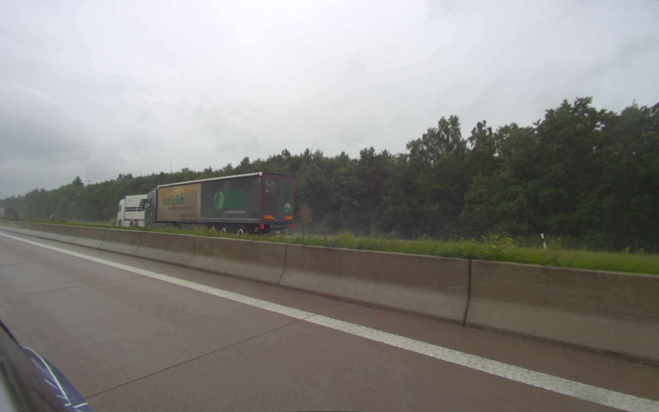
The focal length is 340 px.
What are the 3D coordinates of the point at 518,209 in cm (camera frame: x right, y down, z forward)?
(2263, 52, 3987)

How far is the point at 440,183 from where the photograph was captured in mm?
53299

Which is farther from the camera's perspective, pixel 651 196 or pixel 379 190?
pixel 379 190

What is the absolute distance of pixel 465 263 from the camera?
176 inches

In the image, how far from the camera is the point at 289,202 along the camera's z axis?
60.0ft

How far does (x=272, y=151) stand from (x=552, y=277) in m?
15.9

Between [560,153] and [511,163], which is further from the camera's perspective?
[511,163]

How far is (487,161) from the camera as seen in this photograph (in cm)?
5145

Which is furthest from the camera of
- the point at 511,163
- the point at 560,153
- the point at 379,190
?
the point at 379,190

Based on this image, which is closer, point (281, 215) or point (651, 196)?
point (281, 215)

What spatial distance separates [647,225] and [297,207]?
34.2 m

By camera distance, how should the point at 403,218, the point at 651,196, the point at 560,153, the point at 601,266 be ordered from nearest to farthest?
the point at 601,266, the point at 651,196, the point at 560,153, the point at 403,218

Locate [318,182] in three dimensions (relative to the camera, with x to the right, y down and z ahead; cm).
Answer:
(-33, -125, 1983)

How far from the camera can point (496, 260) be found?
171 inches

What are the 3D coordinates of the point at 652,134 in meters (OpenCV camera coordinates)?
(30.76, -6.37, 32.12)

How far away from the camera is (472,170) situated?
58.0 meters

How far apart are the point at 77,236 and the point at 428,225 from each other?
44.8 metres

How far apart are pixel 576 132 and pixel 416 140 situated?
2321 centimetres

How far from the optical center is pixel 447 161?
51.5 metres

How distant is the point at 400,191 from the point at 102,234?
1798 inches

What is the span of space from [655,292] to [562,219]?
4044 cm

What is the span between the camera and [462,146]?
2115 inches

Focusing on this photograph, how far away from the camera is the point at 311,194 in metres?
19.8
